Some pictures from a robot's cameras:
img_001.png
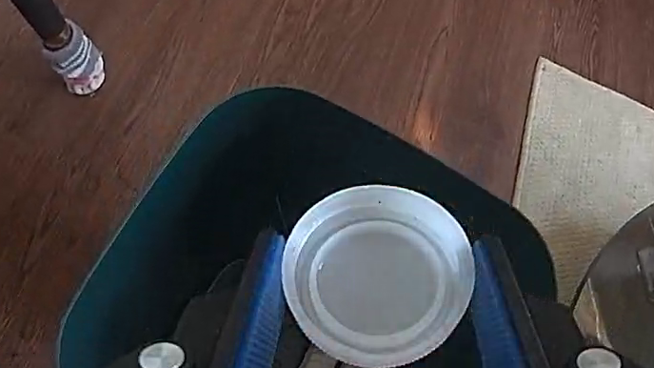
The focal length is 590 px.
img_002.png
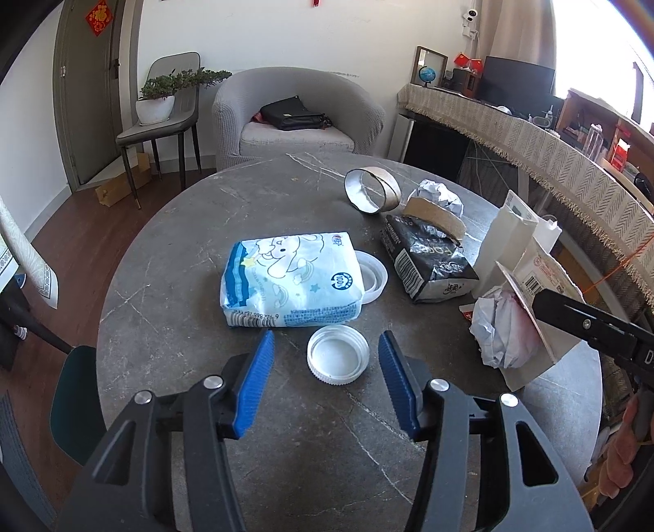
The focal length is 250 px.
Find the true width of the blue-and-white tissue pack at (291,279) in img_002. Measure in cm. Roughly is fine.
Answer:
8cm
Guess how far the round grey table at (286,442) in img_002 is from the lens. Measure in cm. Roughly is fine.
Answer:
9cm
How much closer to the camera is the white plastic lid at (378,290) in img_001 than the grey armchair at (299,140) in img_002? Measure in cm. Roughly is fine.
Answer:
79cm
